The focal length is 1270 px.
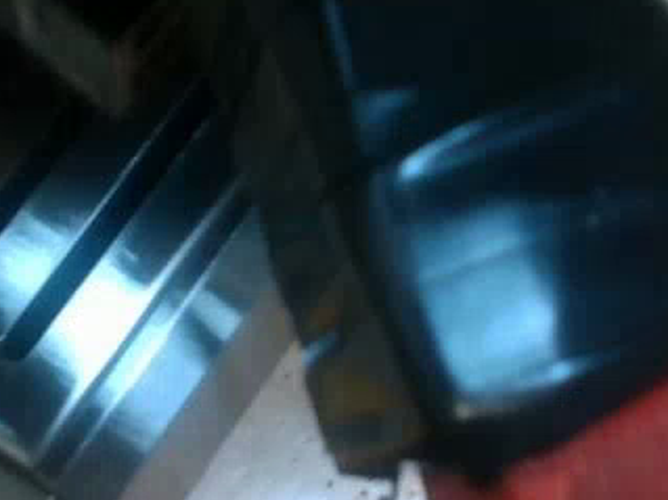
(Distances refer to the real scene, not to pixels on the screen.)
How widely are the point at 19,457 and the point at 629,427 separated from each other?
0.13 meters

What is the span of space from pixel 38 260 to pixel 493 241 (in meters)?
0.13

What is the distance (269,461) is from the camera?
26.3 cm

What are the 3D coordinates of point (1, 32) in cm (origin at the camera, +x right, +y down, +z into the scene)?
(-5.6, -3.7, 21.7)

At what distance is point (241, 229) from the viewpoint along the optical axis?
217mm

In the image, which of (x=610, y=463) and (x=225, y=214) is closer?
(x=610, y=463)

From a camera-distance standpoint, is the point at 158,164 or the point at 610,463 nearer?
the point at 610,463

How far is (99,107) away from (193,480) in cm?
7.6

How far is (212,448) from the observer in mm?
249

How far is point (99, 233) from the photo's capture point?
21.0cm

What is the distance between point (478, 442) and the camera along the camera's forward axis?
0.277ft

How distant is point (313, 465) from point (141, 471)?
2.50 inches

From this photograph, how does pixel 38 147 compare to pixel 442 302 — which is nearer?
pixel 442 302

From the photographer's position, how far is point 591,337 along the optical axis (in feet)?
0.29

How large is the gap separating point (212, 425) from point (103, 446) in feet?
0.13

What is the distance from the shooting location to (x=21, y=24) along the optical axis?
21.2 cm

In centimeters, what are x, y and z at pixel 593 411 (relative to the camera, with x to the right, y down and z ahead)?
(1.7, 1.1, 8.5)

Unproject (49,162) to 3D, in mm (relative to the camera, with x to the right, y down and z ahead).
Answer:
(-48, -15, 213)

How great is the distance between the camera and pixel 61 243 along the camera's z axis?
0.682 feet

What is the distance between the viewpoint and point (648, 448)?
84 millimetres

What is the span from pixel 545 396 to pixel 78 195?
0.14 meters
